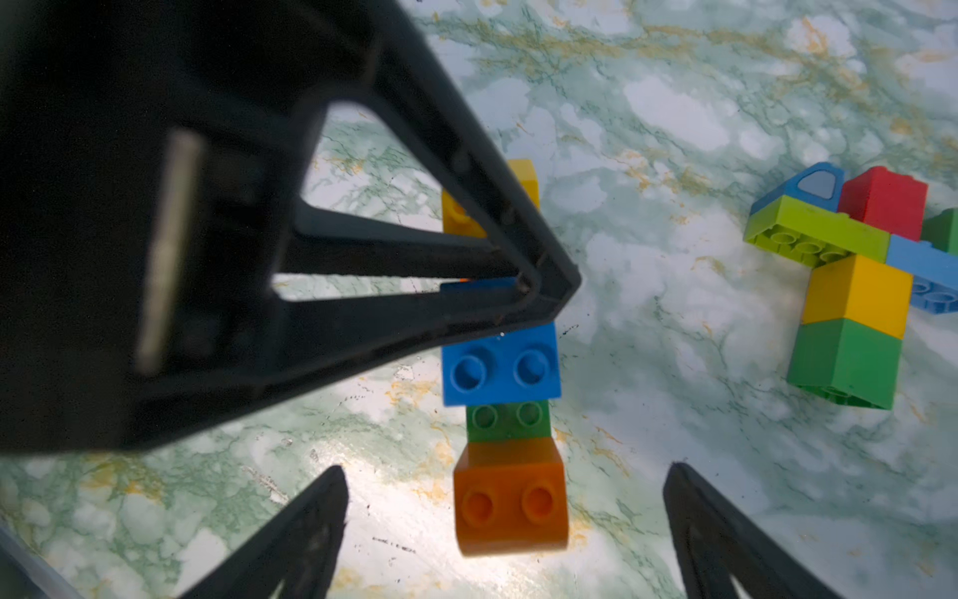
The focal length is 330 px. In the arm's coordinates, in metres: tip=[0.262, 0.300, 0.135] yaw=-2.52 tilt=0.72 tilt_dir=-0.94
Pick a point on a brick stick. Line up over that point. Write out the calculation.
Brick stick: at (501, 367)
Going straight down, the gripper lands at: (499, 484)
Gap right in the picture ≈ 0.000 m
Gap up in the picture ≈ 0.029 m
Picture right, in the arm's axes = (cos(yaw), sin(yaw)) = (cos(-2.52), sin(-2.52)) = (-0.813, -0.582)
Picture up, in the arm's axes = (-sin(yaw), cos(yaw)) = (0.582, -0.813)
Move = gap right · picture right + gap up · picture up = 0.000 · (-0.813, -0.582) + 0.029 · (0.582, -0.813) = (0.017, -0.024) m
Target = tip + move = (0.262, 0.300) + (0.017, -0.024) = (0.279, 0.276) m
Distance to move = √(0.017² + (-0.024)²) = 0.029 m
Lined up before the move (within 0.02 m)? 0.029 ≥ 0.02, so no
